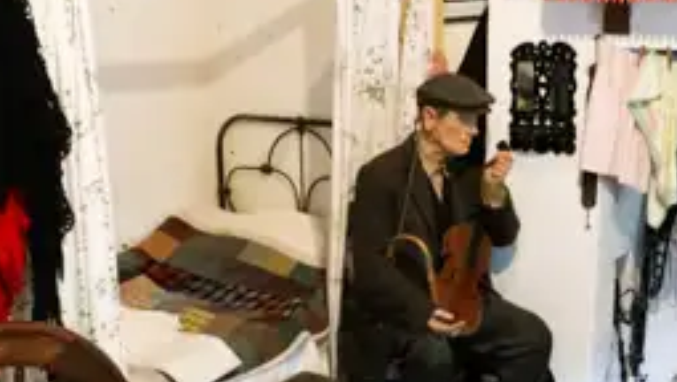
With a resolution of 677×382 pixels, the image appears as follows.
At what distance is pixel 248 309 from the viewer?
317cm

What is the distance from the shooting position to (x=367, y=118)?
123 inches

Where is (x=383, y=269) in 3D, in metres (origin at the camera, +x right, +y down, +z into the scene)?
(0.14, 0.24, 2.79)

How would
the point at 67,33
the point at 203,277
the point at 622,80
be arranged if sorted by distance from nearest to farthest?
1. the point at 67,33
2. the point at 622,80
3. the point at 203,277

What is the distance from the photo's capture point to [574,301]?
307cm

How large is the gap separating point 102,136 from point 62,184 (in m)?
0.16

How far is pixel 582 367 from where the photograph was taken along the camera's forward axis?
308 cm

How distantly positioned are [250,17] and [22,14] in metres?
1.96

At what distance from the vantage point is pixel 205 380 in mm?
2715

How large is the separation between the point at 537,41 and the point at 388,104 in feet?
1.82

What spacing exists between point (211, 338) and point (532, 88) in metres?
1.29

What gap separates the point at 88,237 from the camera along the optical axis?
87.7 inches

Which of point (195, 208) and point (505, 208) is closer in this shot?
point (505, 208)

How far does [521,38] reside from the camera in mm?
3023

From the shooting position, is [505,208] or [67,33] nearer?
[67,33]

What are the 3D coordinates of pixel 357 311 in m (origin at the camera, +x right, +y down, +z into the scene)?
(0.06, 0.39, 3.02)

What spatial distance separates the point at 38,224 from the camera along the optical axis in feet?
6.91

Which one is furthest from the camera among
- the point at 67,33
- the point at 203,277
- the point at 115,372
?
the point at 203,277

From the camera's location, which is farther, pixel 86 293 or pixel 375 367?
pixel 375 367

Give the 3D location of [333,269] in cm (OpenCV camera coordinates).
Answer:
(-1, 26, 313)

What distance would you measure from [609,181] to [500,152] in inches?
15.8

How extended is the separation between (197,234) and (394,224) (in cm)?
111

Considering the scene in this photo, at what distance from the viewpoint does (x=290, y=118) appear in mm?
3903
